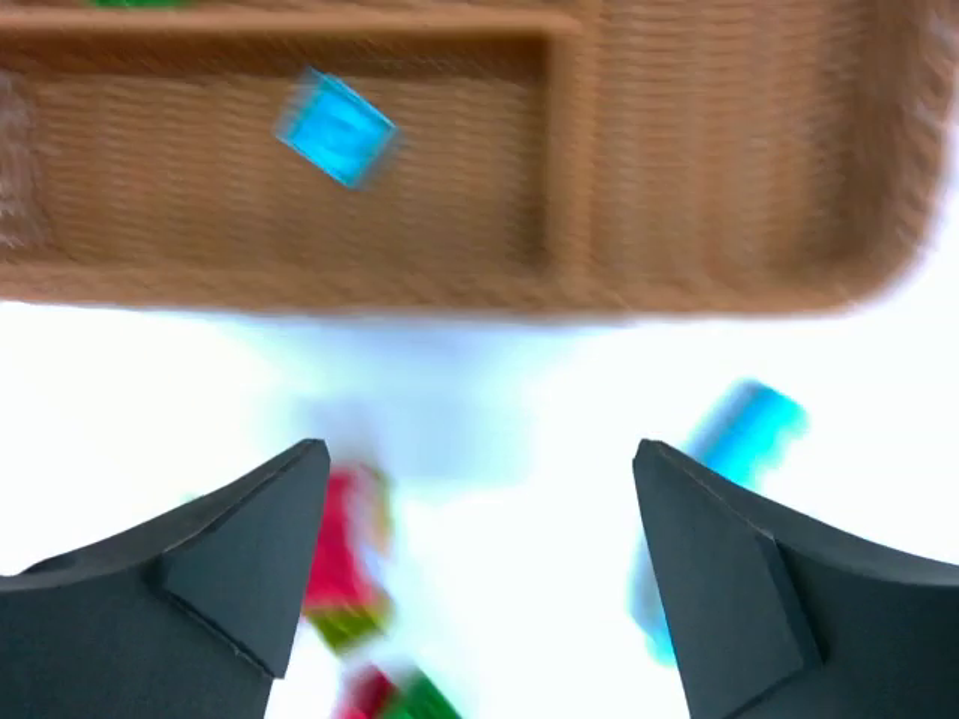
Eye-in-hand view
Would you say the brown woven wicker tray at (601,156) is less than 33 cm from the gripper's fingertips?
yes
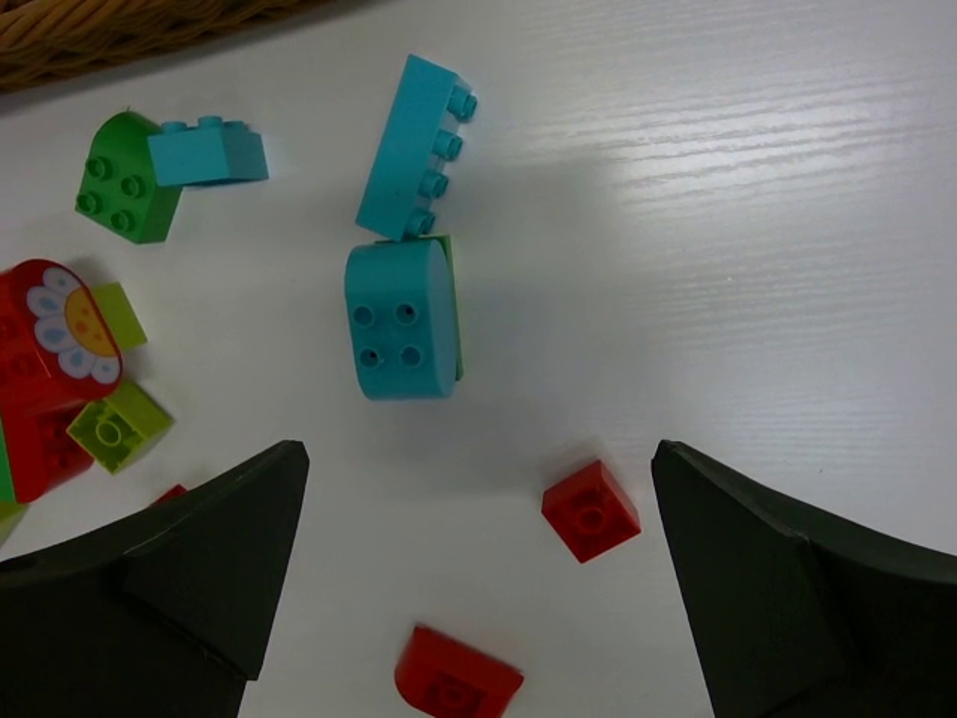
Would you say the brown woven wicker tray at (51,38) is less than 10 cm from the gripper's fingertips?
no
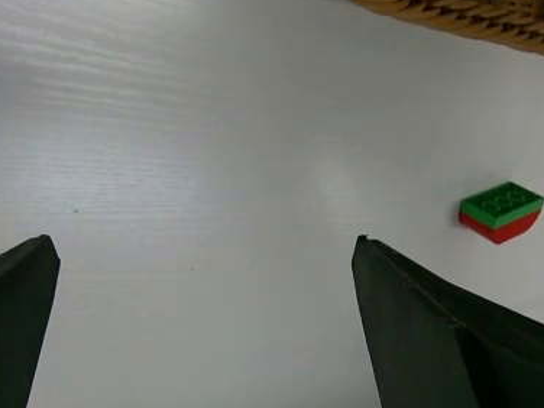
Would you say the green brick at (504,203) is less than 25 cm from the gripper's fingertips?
no
